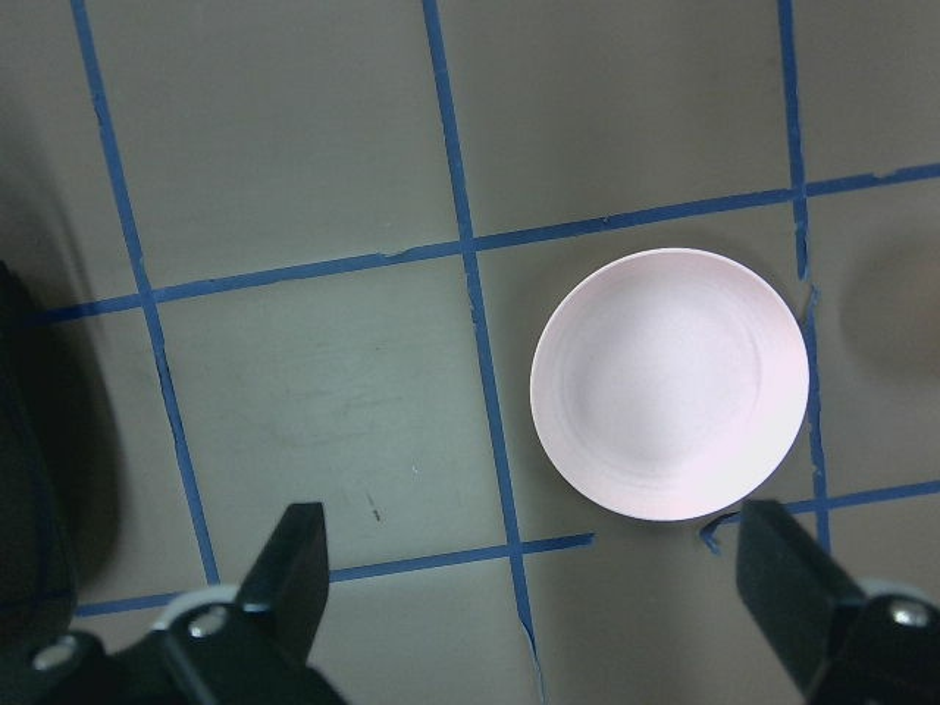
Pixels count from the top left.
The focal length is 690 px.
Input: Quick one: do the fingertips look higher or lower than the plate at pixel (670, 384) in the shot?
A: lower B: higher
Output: A: lower
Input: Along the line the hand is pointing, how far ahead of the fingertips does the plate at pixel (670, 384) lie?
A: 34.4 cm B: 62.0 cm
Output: A: 34.4 cm
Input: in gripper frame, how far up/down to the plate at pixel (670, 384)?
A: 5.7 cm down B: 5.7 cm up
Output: A: 5.7 cm down
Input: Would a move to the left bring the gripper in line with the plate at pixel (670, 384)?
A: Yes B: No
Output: B: No
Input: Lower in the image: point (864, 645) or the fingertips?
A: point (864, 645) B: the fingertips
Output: A: point (864, 645)
